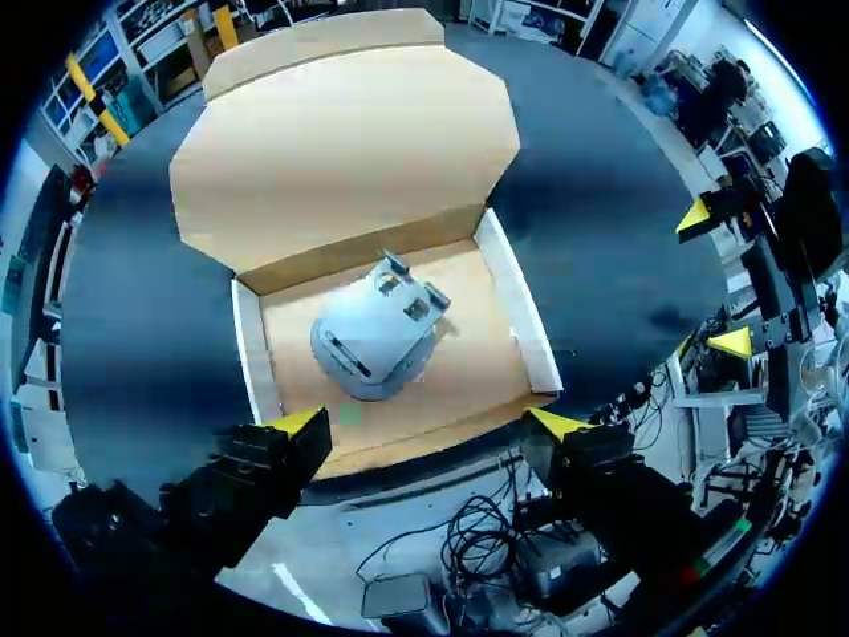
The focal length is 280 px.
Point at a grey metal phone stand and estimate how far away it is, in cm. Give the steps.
Location: (373, 341)
Edge pixels: (338, 381), (420, 284)
Size in the image = √((420 − 338)² + (381 − 284)²) = 127 px
Actual size ≈ 8.8 cm
Distance = focal length × actual size / size in the image = 280 × 8.8 / 127 = 19.4 cm
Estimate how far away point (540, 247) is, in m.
0.230
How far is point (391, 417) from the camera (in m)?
0.187
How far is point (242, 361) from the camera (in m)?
0.152
